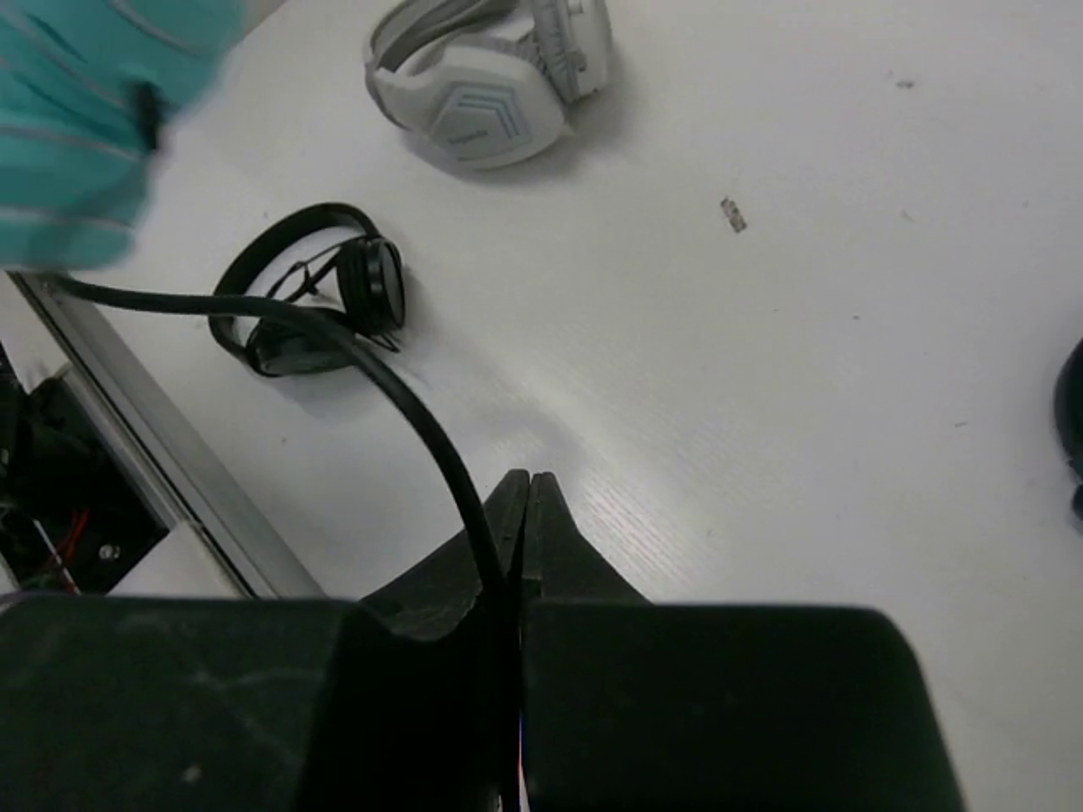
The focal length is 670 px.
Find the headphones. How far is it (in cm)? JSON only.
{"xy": [486, 97], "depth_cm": 46.8}
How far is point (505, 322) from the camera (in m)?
0.484
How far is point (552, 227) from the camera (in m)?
0.507
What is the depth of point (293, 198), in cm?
57.8
